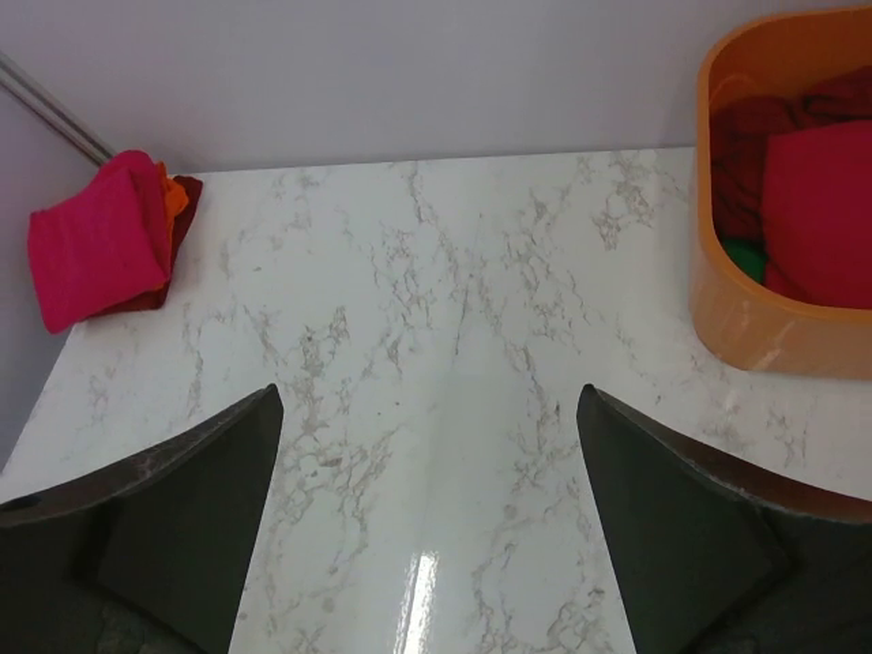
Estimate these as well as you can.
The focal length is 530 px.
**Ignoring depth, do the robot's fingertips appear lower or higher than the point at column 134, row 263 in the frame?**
Lower.

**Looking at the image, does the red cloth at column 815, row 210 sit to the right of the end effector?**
Yes.

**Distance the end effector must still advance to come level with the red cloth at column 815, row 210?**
10.2 inches.

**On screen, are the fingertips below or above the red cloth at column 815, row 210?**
Below.

